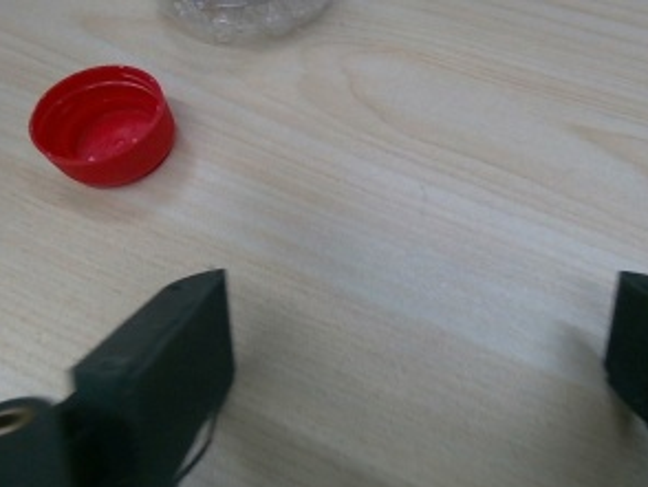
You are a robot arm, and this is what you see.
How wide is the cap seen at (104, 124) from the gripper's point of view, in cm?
approx. 3.3 centimeters
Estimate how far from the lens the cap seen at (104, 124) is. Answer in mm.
approx. 129 millimeters
